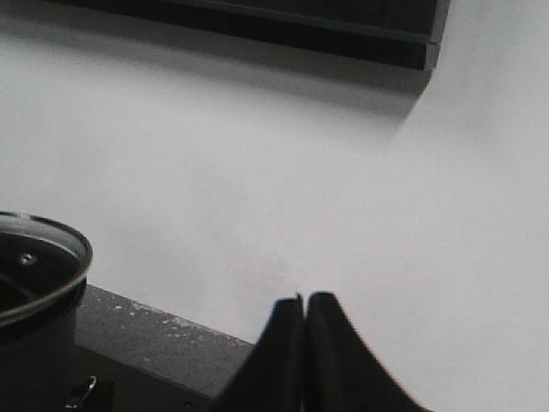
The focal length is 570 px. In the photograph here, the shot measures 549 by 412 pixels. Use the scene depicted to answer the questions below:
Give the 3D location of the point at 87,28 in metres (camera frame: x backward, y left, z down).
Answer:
(-0.583, 0.188, -0.180)

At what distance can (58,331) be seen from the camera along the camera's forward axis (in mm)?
338

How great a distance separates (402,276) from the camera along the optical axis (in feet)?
1.700

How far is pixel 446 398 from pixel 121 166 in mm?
400

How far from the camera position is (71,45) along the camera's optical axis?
596 mm

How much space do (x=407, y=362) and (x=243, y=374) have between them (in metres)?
0.492

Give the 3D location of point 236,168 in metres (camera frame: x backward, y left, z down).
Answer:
(-0.557, 0.037, -0.036)

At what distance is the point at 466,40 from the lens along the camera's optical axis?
438mm

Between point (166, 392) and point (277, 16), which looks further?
point (166, 392)

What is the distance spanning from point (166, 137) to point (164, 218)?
8.8 centimetres

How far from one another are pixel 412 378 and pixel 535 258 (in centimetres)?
16.7

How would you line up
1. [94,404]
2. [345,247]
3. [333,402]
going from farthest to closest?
[345,247] → [94,404] → [333,402]

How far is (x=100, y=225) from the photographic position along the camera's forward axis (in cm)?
64.6

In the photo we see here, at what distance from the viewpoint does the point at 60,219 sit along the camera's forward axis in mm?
666

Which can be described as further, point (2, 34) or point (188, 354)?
point (2, 34)

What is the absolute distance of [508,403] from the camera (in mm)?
511

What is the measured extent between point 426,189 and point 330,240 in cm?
10.5

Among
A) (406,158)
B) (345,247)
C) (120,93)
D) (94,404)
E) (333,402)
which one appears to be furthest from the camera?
(120,93)

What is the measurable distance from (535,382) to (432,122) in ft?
0.808

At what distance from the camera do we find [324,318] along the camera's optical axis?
0.099m

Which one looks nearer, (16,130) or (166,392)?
(166,392)

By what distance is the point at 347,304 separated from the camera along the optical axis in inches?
21.63

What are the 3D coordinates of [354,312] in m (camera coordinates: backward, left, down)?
(-0.549, -0.077, 0.103)
